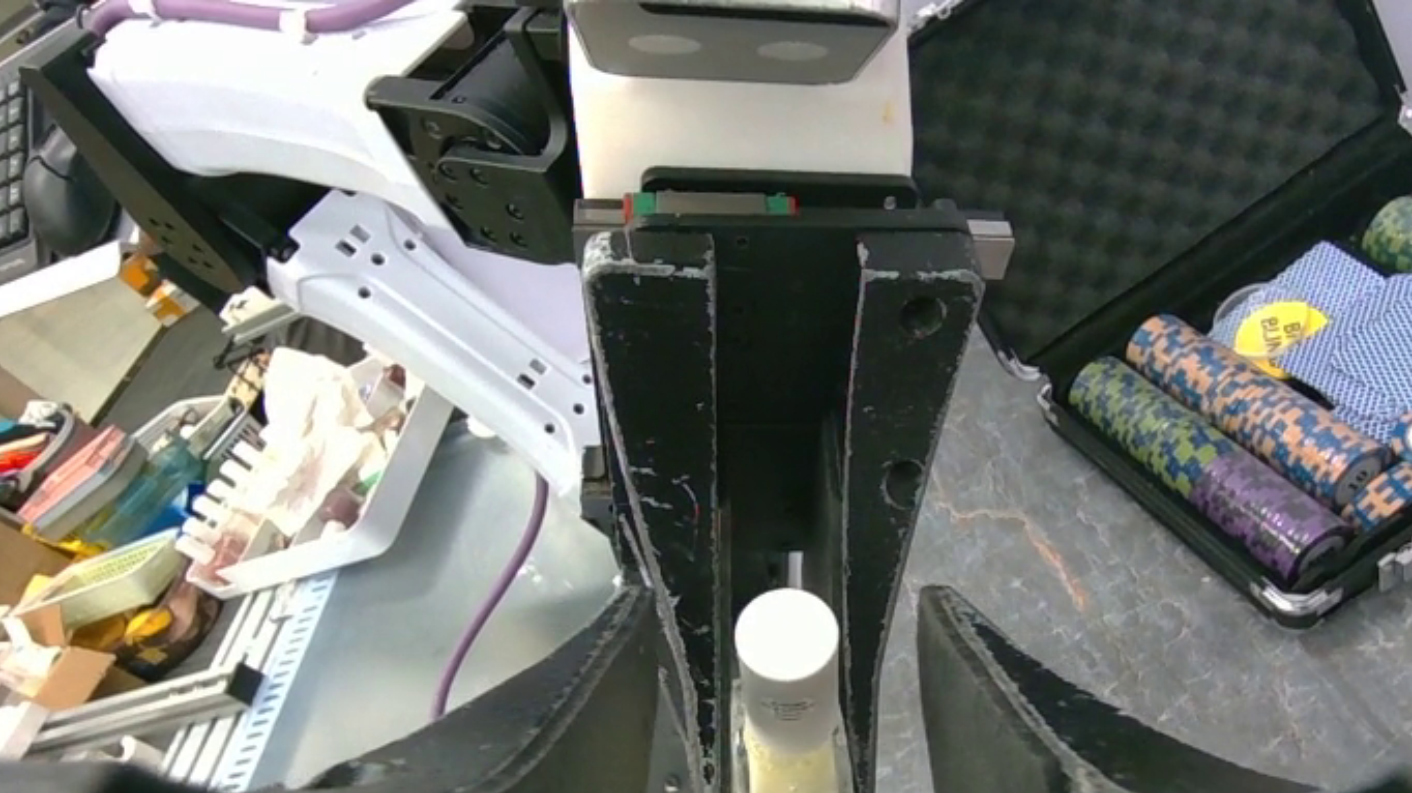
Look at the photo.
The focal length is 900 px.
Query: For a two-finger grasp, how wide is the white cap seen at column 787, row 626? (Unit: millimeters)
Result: 14
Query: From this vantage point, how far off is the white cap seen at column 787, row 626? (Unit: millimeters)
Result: 136
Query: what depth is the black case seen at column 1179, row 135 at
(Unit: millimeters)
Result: 545
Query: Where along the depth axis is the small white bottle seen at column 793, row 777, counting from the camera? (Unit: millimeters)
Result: 152
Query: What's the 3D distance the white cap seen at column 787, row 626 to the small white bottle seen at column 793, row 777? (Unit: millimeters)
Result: 33
